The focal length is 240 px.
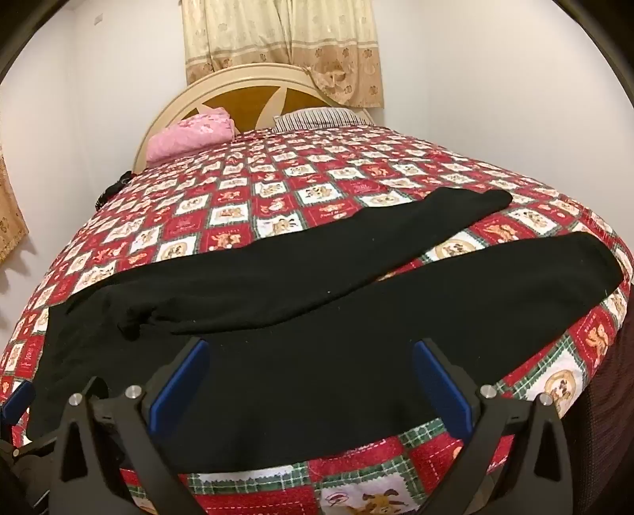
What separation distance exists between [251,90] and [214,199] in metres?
1.084

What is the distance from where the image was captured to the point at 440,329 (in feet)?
0.584

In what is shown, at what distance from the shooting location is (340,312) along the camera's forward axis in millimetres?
211

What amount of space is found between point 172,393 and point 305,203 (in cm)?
34.4

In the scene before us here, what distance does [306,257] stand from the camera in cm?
27.4

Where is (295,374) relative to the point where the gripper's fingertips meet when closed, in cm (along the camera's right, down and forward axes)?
(-1.1, 4.0, 4.0)

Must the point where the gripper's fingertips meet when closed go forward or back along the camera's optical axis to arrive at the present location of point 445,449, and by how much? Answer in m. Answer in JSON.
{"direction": "back", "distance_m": 0.022}

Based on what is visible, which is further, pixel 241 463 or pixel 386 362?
pixel 386 362

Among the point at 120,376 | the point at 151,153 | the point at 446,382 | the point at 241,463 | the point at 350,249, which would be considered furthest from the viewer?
the point at 151,153

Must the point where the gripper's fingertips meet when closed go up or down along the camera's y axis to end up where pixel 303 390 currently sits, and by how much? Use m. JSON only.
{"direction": "down", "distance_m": 0.048}

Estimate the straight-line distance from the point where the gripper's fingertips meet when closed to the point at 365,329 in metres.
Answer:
0.080

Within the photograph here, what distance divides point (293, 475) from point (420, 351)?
108 mm

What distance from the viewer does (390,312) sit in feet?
0.657

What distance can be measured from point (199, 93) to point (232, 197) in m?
1.119

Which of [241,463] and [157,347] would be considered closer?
[241,463]

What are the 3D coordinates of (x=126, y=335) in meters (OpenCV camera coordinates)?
(-0.194, 0.068, 0.198)

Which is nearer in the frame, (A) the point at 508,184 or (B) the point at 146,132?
(A) the point at 508,184

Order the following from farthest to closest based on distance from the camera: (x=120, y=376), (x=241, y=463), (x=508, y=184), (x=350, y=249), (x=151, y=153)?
(x=151, y=153), (x=508, y=184), (x=350, y=249), (x=120, y=376), (x=241, y=463)

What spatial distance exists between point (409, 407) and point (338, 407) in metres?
0.049

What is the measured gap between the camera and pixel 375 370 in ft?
0.537

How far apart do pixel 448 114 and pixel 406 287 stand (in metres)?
1.789

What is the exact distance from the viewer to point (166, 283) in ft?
0.837

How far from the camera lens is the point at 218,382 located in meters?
0.167

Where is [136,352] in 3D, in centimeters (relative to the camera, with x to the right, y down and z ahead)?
(-17.1, 8.1, 18.7)

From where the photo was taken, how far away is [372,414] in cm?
13.8

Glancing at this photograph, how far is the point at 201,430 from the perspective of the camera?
0.442 ft

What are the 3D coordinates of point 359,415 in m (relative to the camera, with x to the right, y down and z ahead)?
(0.033, 0.096, 0.139)
